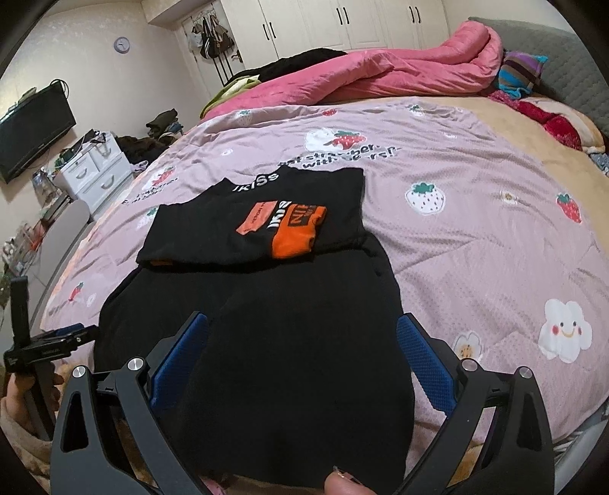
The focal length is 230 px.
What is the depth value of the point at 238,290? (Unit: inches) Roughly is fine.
10 inches or so.
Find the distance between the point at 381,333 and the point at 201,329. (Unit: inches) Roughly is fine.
5 inches or so.
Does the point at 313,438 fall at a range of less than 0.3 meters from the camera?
yes
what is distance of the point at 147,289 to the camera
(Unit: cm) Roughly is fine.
Estimated at 29 centimeters.
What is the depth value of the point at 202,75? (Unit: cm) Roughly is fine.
Its depth is about 247 centimeters.
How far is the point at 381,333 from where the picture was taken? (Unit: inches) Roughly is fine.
Depth: 7 inches.
